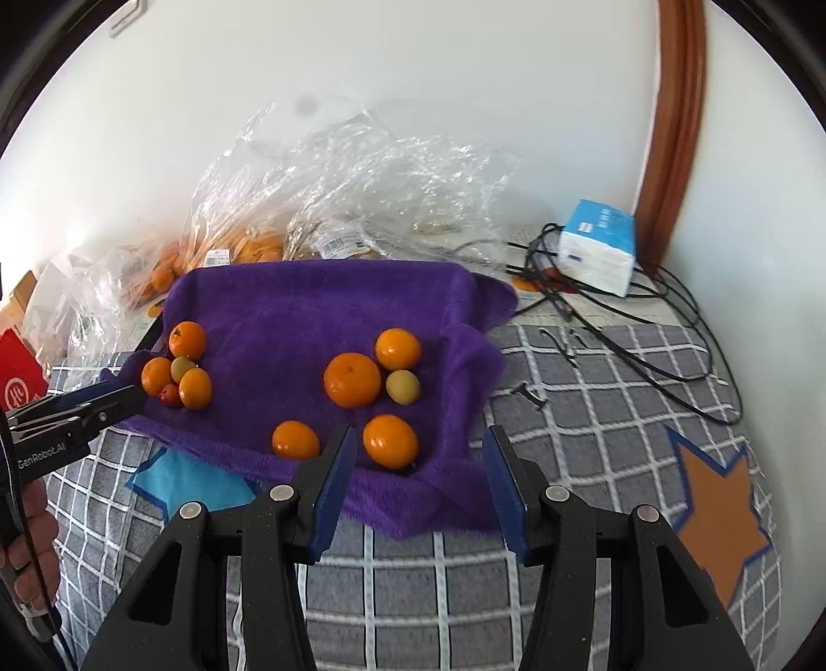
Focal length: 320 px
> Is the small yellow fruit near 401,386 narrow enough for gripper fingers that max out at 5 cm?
Yes
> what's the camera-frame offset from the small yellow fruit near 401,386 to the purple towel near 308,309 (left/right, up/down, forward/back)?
9.8 cm left; 6.6 cm up; 8.4 cm forward
